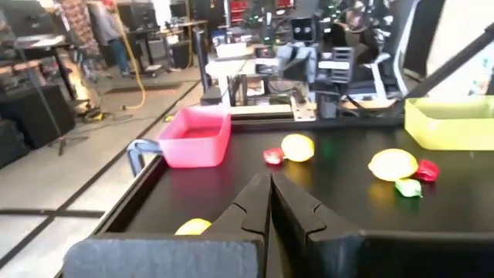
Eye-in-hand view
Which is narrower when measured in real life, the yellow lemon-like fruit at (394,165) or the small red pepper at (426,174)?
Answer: small red pepper
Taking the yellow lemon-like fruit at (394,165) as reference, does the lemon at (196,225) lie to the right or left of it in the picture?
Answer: left
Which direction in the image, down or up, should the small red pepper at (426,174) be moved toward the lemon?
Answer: down
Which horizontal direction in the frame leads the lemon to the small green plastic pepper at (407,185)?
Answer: right
